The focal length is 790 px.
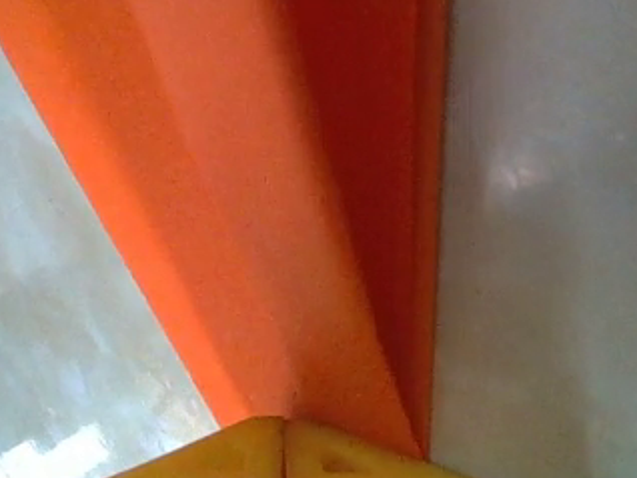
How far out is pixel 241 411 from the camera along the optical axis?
103 millimetres

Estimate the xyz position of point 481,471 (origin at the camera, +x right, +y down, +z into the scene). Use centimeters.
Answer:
(1.5, 2.1, 7.5)

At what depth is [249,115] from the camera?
0.077 metres

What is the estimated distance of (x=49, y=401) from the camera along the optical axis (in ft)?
0.540

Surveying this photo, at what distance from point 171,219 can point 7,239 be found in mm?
63

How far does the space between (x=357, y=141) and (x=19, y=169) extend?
80mm

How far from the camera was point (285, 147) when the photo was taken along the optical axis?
75 mm

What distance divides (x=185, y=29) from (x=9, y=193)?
71 millimetres

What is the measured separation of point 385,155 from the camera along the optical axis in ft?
0.218

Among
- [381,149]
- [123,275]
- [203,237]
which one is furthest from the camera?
[123,275]

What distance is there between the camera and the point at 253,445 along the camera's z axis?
3.29 inches

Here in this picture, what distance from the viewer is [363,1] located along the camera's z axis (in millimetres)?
61

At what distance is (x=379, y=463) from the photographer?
80 mm

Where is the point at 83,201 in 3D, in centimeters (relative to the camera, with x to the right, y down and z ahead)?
(-3.5, -0.6, 11.5)

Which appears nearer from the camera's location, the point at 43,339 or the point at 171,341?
the point at 171,341

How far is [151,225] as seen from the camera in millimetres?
102

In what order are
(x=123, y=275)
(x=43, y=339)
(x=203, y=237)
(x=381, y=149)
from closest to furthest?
(x=381, y=149) < (x=203, y=237) < (x=123, y=275) < (x=43, y=339)

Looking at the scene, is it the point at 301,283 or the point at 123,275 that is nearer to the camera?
the point at 301,283

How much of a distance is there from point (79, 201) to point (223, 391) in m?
0.036

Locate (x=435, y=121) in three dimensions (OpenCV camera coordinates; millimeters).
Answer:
(9, -9, 62)

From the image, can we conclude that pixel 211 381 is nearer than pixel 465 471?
No

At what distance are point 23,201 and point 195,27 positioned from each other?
2.70 inches

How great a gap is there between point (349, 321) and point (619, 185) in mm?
33
